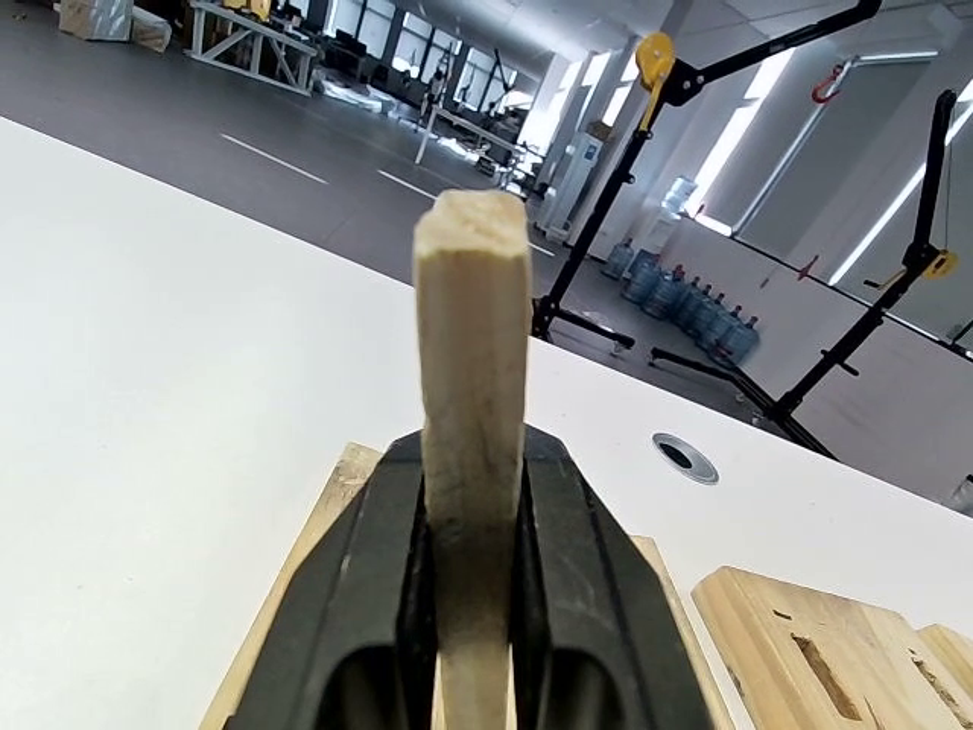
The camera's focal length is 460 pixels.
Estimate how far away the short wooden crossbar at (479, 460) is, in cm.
5.9
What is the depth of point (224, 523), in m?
0.170
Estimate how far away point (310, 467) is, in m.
0.207
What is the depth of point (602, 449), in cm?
33.2
